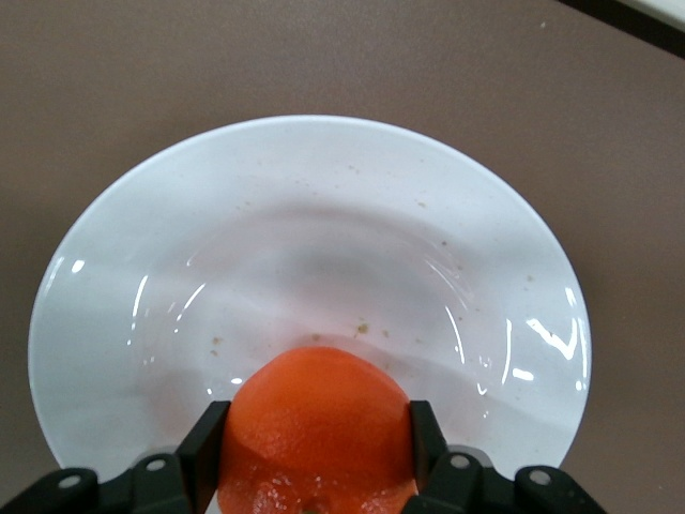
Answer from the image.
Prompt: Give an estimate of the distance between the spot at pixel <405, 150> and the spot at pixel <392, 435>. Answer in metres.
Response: About 0.097 metres, straight-line.

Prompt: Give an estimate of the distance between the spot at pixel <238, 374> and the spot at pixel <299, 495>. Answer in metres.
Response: About 0.088 metres, straight-line.

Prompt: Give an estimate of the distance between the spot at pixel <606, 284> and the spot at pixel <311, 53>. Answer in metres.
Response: About 0.170 metres, straight-line.

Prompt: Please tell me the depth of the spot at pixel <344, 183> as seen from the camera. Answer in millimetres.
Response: Approximately 160 millimetres.

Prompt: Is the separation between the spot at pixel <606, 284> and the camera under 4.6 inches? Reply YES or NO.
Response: NO

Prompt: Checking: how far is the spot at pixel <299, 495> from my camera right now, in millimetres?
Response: The camera is 118 millimetres from the spot at pixel <299, 495>.

